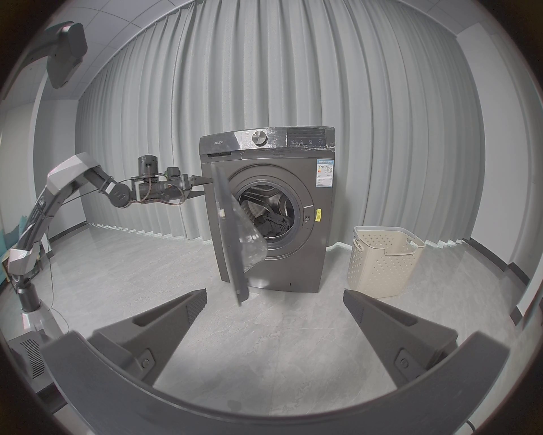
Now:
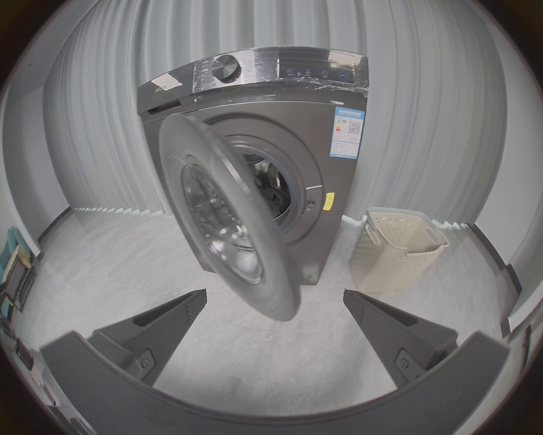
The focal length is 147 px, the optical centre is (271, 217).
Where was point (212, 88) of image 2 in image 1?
[251, 148]
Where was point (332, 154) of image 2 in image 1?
[317, 185]
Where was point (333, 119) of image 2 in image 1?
[316, 165]
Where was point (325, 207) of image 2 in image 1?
[316, 219]
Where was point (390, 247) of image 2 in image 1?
[370, 249]
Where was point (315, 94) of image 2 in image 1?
[305, 153]
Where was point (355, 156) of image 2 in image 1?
[330, 186]
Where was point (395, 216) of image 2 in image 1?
[379, 233]
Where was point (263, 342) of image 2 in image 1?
[272, 336]
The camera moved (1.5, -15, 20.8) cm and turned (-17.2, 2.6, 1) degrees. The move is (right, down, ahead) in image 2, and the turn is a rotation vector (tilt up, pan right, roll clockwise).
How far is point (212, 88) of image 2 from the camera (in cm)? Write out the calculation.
Match in image 1: (251, 148)
Lens distortion: too large to triangulate
Depth by eye ≈ 23.9 cm
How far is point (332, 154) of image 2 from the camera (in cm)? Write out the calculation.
Match in image 1: (317, 185)
Lens distortion: too large to triangulate
Depth by eye ≈ 30.9 cm
